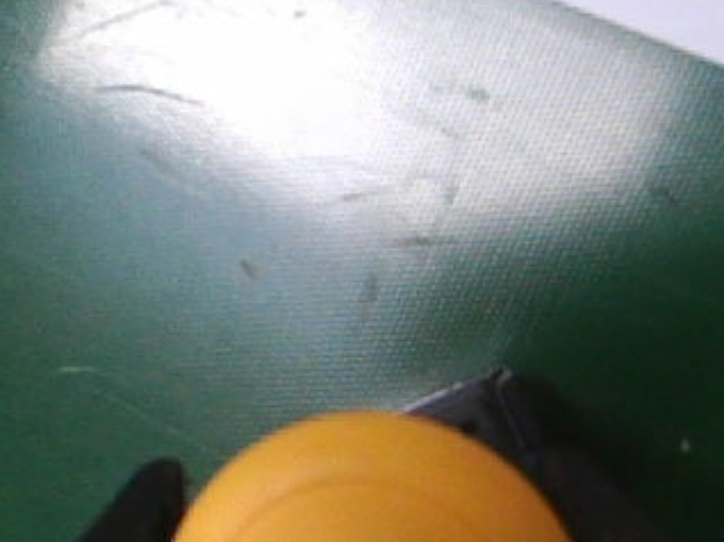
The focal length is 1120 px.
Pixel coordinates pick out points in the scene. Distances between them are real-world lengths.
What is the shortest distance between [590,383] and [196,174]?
6.8 centimetres

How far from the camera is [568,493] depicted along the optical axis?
103mm

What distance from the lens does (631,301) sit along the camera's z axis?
16.3cm

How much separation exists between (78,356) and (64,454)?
0.015 metres

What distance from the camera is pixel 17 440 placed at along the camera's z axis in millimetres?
177

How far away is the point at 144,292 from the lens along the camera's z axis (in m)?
0.175

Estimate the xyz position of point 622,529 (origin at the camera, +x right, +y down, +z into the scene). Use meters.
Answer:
(0.022, 0.022, 0.096)

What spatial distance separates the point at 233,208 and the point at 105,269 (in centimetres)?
2.3

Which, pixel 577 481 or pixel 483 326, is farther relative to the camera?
pixel 483 326

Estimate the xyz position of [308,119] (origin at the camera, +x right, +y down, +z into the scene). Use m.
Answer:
(-0.008, -0.023, 0.171)

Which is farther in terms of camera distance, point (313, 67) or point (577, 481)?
point (313, 67)

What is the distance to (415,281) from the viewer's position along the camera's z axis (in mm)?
168

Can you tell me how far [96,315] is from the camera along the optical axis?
0.577 ft

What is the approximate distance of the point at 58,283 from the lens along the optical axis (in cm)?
17.7

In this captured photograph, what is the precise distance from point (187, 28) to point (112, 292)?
4.3cm

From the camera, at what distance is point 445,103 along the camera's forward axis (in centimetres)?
16.8

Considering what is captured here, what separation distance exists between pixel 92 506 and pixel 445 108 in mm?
82

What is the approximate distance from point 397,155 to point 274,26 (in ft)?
0.092

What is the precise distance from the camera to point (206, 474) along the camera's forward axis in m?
0.172

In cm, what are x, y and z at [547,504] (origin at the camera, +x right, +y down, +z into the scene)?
(1.6, 2.0, 9.7)

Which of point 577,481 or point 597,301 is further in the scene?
point 597,301
